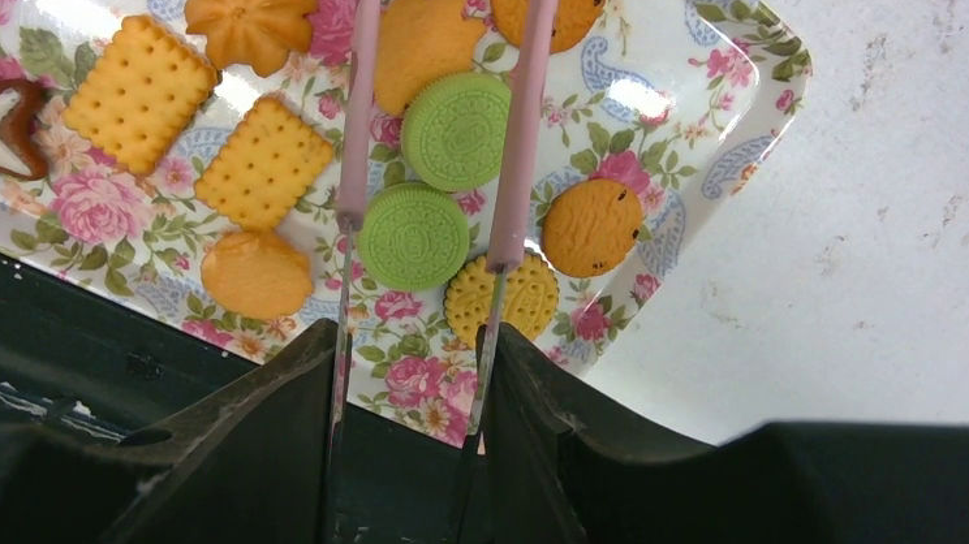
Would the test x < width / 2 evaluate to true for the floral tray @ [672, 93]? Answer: no
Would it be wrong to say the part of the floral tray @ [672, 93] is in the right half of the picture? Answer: no
